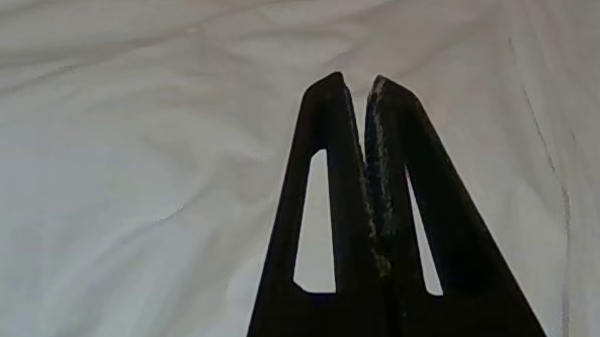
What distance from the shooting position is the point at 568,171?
1.191ft

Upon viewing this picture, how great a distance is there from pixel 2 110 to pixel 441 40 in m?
0.27

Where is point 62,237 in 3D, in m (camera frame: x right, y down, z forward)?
(-0.130, 0.037, 0.364)

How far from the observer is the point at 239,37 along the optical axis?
0.43m

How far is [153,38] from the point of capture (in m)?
0.44

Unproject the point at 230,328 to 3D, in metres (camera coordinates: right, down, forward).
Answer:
(-0.036, 0.082, 0.345)

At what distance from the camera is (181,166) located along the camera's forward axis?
377mm

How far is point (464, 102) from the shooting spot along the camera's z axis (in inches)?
15.23

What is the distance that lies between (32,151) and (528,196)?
0.28m

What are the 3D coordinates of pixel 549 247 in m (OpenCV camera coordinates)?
(0.132, 0.042, 0.349)

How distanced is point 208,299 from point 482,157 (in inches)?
6.63

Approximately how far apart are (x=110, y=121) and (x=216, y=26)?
100 millimetres

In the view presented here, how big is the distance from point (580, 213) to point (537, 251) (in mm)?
32

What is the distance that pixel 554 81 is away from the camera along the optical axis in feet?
1.28

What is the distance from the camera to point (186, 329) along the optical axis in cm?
34.6

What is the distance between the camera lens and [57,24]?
1.471 ft

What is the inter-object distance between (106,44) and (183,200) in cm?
14.1

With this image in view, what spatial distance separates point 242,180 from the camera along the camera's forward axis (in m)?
0.37
